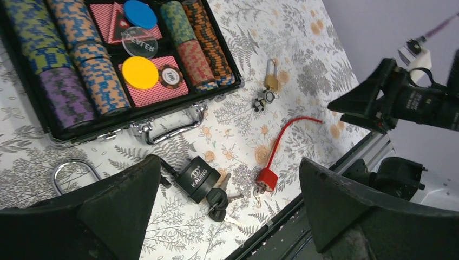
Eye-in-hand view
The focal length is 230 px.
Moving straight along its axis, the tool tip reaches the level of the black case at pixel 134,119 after 126 millimeters.
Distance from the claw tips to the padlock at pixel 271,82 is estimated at 385 millimeters.
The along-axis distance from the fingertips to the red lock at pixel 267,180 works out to 122 millimeters.
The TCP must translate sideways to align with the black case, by 123 millimeters left.
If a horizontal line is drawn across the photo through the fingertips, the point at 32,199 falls below it.
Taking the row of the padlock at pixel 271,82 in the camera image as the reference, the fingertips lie below it.
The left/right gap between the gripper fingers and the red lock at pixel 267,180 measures 67 millimeters right.
